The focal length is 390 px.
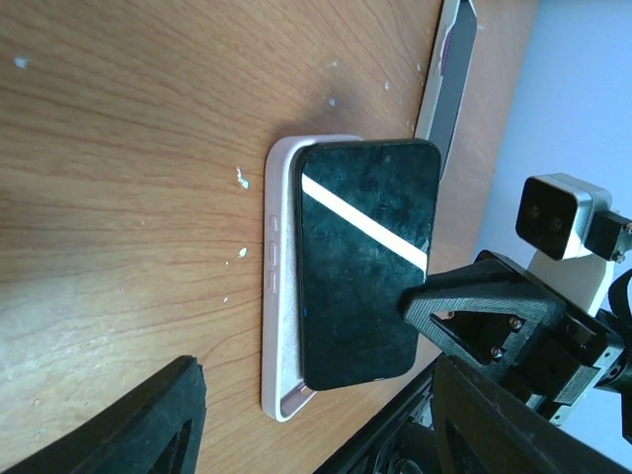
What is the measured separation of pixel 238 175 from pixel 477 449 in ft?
0.395

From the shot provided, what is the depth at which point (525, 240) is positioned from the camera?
0.242 meters

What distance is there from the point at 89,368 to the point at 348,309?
123 mm

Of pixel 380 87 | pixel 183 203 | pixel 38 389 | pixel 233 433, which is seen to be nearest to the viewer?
pixel 38 389

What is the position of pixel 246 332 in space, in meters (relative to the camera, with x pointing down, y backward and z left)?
(0.044, -0.182, 0.031)

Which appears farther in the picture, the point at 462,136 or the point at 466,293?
the point at 462,136

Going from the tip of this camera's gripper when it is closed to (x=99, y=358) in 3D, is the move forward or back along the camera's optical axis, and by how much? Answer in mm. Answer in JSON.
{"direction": "forward", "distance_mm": 25}

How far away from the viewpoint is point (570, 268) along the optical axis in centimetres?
22.8

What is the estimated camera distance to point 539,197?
8.97 inches

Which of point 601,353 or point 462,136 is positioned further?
point 462,136

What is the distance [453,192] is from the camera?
0.469m

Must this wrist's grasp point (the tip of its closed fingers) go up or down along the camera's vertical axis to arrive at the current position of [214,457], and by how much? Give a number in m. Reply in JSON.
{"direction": "down", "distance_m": 0.071}

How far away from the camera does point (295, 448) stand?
10.28 inches

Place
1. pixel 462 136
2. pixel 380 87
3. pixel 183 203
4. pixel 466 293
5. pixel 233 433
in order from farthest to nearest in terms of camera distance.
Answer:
pixel 462 136 → pixel 380 87 → pixel 466 293 → pixel 233 433 → pixel 183 203

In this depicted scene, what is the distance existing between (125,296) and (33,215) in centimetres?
3.8

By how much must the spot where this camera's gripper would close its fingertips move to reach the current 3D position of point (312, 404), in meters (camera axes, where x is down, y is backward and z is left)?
(0.080, -0.171, 0.002)

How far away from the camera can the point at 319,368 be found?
0.212 metres

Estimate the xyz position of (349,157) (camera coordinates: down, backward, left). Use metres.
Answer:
(-0.036, -0.172, -0.016)

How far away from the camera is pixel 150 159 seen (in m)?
0.119

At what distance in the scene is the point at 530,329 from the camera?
0.706ft

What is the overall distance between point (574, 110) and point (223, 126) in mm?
757

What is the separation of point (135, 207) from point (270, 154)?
0.064 meters

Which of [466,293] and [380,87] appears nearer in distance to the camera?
[466,293]

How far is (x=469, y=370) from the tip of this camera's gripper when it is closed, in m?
0.035

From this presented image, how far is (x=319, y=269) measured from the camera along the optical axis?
18.7 cm

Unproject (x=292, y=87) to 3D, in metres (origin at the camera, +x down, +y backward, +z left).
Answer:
(-0.066, -0.168, 0.009)

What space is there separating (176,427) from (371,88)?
208 mm
